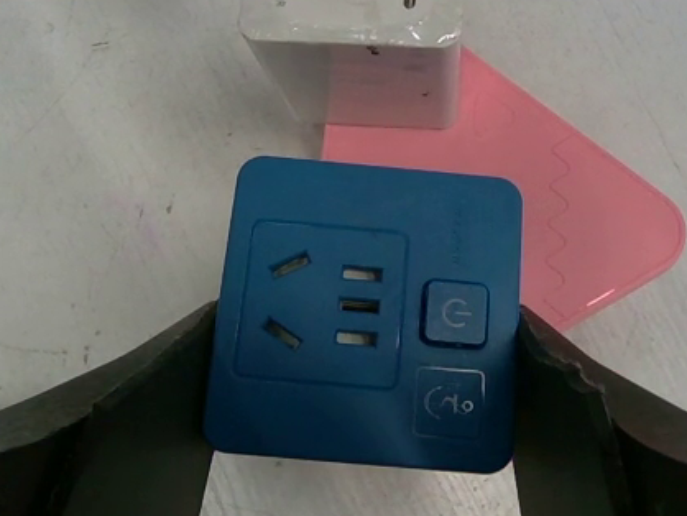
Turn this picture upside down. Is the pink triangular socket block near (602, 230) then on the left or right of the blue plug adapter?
left
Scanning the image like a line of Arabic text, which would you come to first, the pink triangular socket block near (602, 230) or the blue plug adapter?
the pink triangular socket block
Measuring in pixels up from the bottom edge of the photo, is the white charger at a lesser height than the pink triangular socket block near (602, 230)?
no
